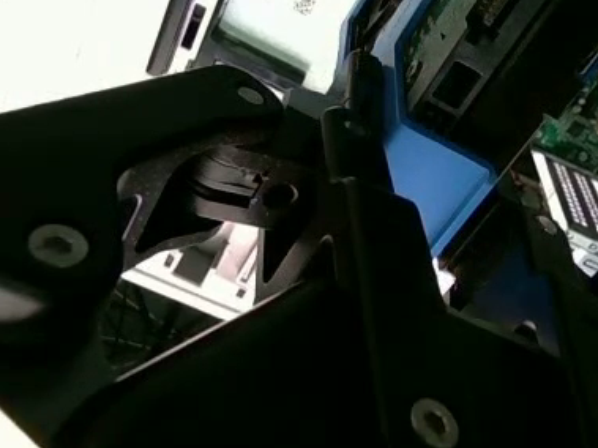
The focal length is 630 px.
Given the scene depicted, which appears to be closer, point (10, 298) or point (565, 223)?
point (10, 298)

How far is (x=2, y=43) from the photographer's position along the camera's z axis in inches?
21.33

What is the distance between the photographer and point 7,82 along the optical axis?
565mm

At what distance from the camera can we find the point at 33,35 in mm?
533

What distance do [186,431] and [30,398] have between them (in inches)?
0.72

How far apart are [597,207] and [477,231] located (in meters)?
0.36

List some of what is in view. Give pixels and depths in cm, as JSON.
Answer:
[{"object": "blue bracket", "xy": [431, 174], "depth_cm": 13.2}]

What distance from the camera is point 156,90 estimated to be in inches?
4.00

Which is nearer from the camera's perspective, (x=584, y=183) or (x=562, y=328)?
(x=562, y=328)

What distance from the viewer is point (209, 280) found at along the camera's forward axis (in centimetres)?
66.6

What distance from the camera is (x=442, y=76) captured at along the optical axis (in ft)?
0.41

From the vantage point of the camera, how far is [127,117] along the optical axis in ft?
0.31

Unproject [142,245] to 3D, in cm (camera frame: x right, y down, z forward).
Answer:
(-2.6, 0.3, 10.9)

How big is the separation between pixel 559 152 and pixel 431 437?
0.47 m

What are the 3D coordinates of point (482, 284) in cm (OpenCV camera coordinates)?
(3.8, 1.3, 12.7)

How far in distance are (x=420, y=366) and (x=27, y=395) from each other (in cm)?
4.3

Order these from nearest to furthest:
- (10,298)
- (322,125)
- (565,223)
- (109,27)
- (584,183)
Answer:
(10,298) < (322,125) < (565,223) < (584,183) < (109,27)

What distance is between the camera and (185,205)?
0.371ft
